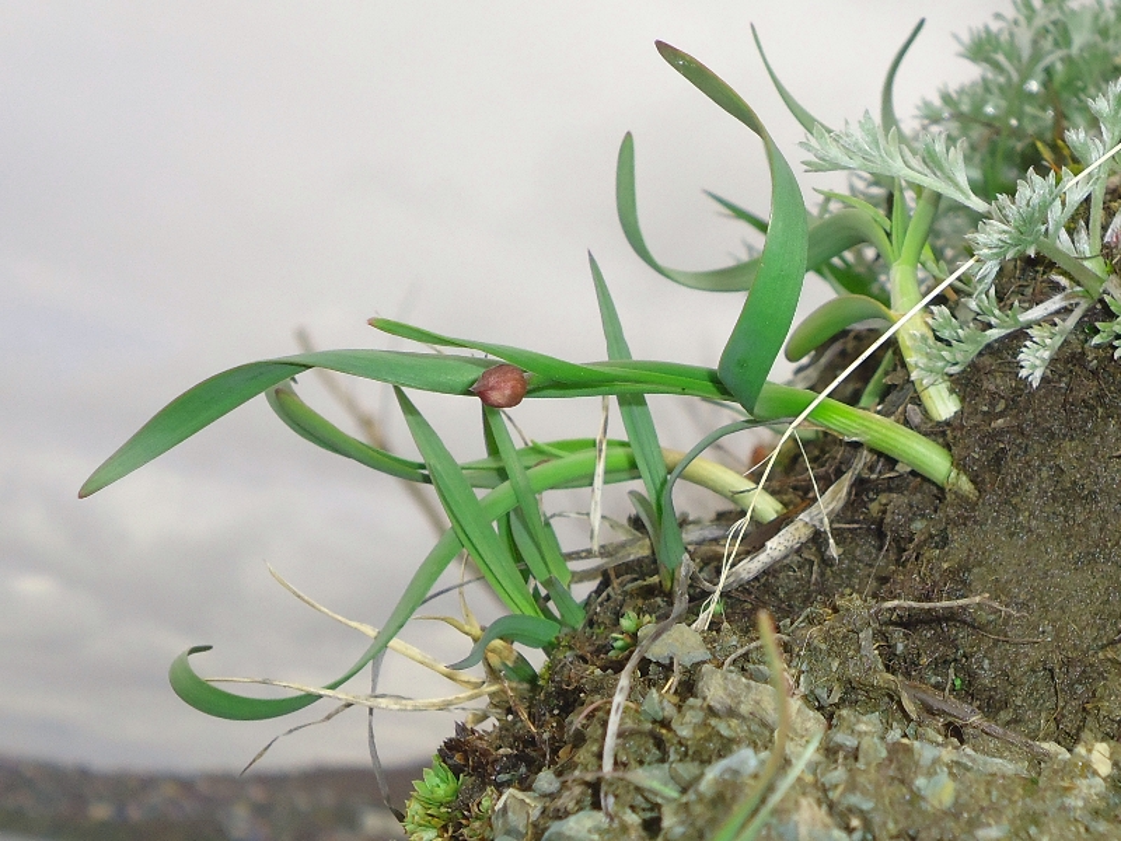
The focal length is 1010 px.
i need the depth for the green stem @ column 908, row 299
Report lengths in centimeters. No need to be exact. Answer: 27 cm
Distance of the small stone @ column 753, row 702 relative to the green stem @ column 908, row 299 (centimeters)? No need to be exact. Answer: 13 cm
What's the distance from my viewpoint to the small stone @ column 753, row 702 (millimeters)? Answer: 188 mm
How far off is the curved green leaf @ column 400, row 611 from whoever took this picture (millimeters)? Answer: 243 mm
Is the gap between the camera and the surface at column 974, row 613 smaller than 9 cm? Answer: no
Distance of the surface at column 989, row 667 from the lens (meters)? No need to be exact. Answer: 0.22 m
